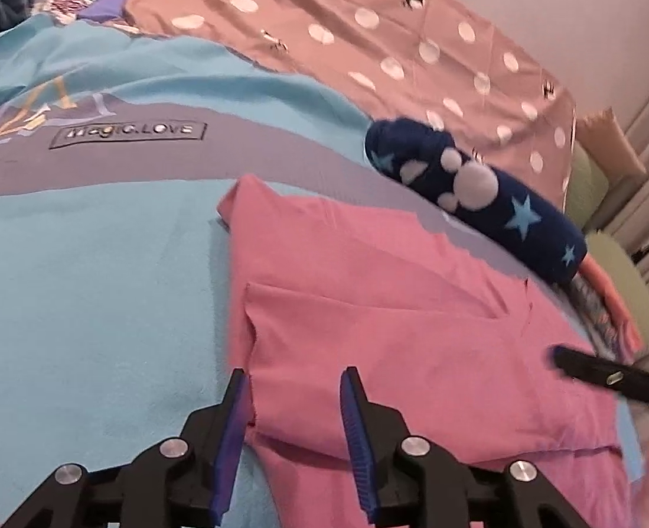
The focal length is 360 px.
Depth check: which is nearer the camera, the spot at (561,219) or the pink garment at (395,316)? pink garment at (395,316)
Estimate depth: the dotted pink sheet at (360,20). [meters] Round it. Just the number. 0.80
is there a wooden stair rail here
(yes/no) No
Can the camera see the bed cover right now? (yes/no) Yes
